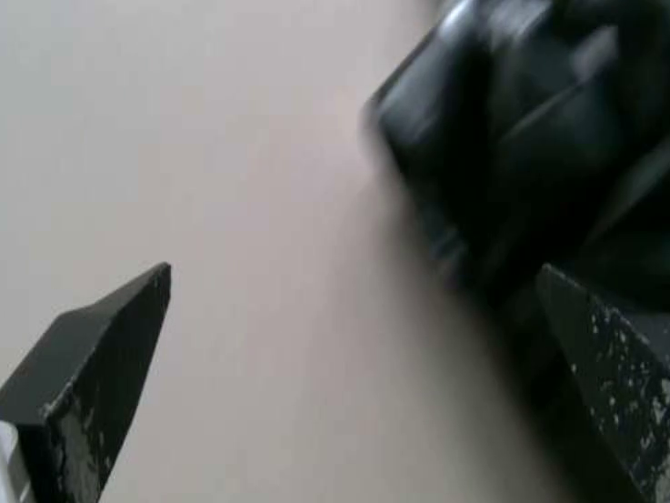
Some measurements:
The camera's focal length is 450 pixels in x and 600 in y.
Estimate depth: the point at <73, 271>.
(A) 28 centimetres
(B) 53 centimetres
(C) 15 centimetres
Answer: A
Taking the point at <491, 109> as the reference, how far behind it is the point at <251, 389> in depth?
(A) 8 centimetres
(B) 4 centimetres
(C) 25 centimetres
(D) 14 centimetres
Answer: B
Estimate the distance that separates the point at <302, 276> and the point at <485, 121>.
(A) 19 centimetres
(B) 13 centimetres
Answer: B
